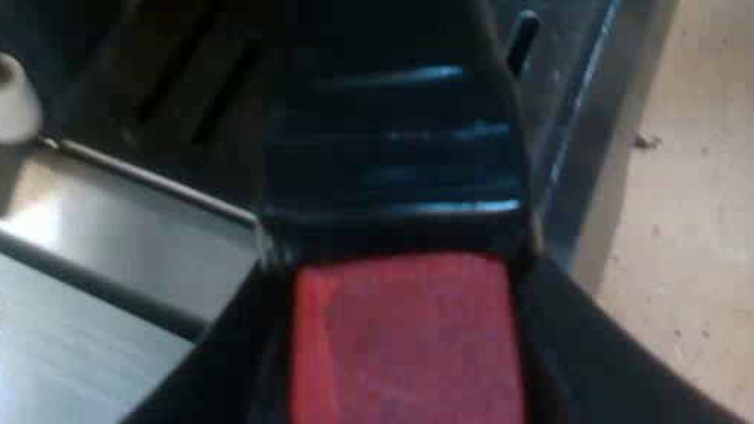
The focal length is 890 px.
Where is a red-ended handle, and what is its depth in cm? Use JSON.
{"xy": [401, 339], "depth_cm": 8.1}
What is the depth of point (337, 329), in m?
0.08
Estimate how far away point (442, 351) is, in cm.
8.1
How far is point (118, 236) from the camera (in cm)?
20.8
